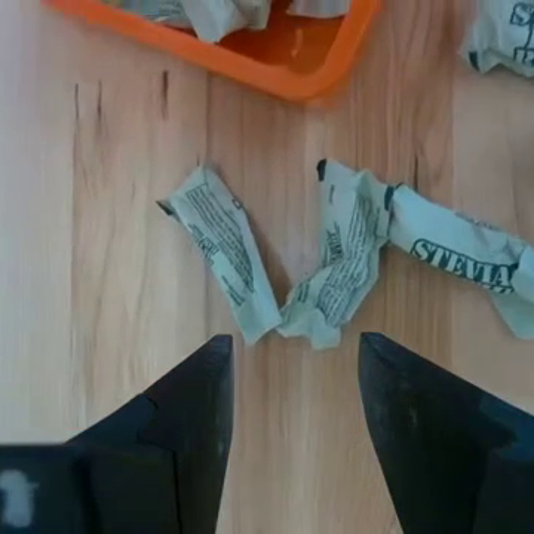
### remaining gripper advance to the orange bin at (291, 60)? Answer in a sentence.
The forward offset of the orange bin at (291, 60) from the gripper's fingertips along the gripper's axis is 0.067m.

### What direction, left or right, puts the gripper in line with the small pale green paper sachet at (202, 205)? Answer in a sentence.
Relative to the gripper, the small pale green paper sachet at (202, 205) is on the left.

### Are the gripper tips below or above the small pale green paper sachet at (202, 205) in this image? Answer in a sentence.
In the image, the gripper tips are below the small pale green paper sachet at (202, 205).

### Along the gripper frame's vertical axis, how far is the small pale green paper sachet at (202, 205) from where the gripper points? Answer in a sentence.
Aligning the fingers with the small pale green paper sachet at (202, 205), as seen in the wrist camera, takes a vertical move of 0.023m up.

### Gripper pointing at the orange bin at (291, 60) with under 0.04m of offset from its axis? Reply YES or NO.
NO.

